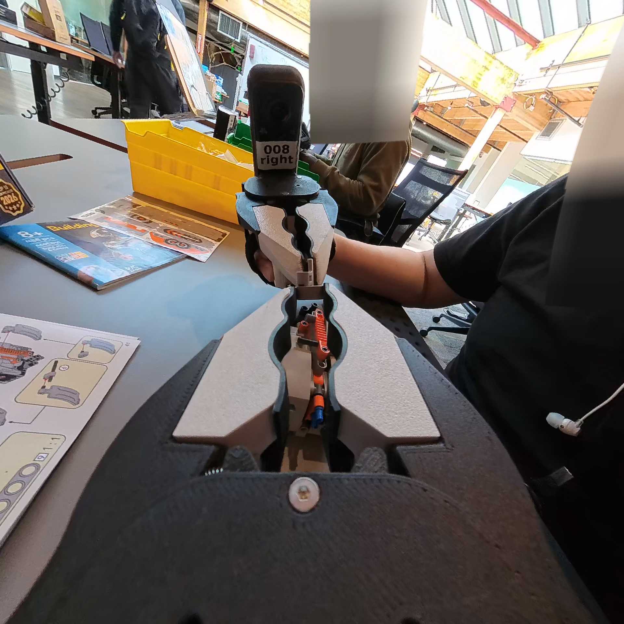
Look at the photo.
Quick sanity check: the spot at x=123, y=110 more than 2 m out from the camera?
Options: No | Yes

Yes

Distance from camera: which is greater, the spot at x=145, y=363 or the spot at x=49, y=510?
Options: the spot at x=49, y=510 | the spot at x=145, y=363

the spot at x=145, y=363

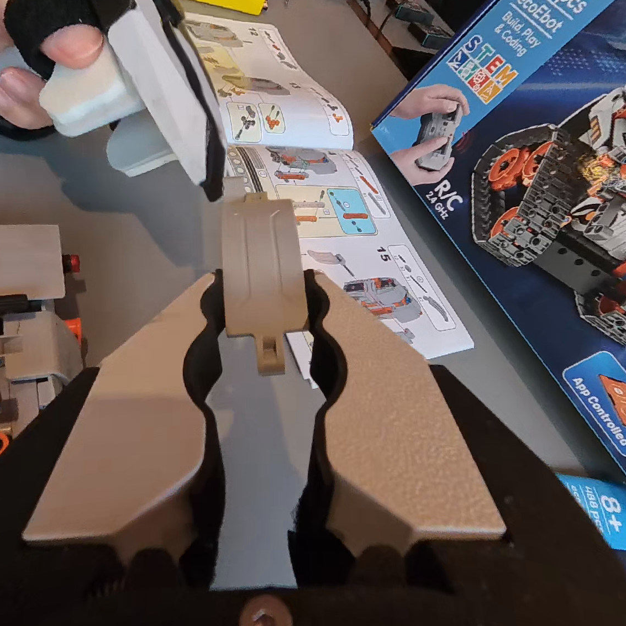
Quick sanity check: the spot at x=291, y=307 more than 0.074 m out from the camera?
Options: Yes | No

Yes

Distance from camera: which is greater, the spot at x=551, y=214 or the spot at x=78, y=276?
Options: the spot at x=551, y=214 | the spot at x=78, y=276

the spot at x=551, y=214

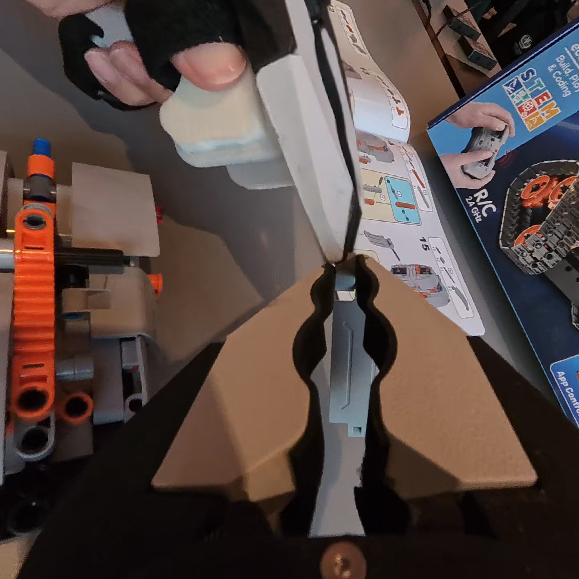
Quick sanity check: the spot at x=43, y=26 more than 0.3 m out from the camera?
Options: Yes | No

No

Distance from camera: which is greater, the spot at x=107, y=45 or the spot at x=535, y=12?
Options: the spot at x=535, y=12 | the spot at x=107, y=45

the spot at x=535, y=12

